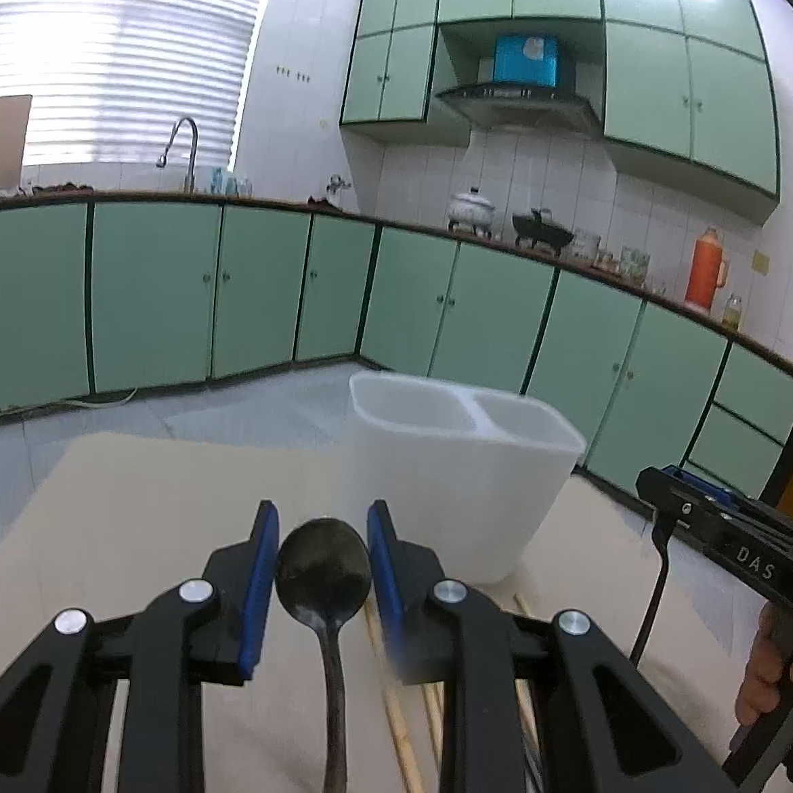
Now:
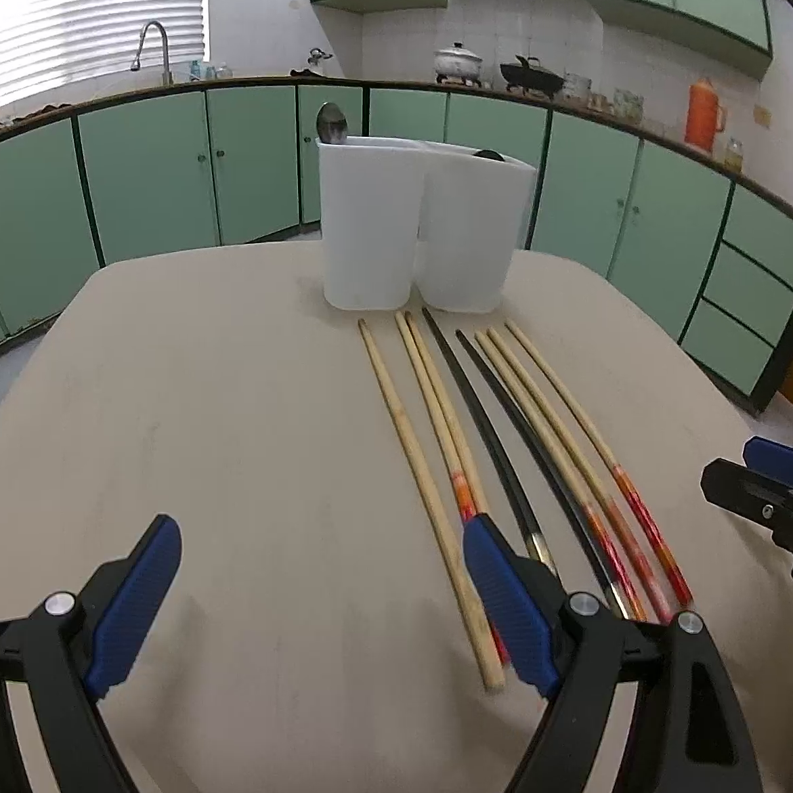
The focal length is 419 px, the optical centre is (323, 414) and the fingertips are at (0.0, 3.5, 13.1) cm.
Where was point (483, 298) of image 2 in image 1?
[497, 569]
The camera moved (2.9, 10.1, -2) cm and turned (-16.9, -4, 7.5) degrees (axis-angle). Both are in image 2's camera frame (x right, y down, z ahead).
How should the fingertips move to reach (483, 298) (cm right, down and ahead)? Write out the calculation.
In image 1: (497, 569)
Lens distortion: too large to triangulate
Estimated depth ≈ 29.4 cm
Right of the camera ≈ 12.2 cm
Down from the camera ≈ -8.9 cm
Offset = (right, down, depth) − fingertips = (12.2, -8.9, 29.4) − (0.0, 3.5, 13.1) = (12.2, -12.4, 16.3) cm
If I closed now, would that point be between the fingertips? no
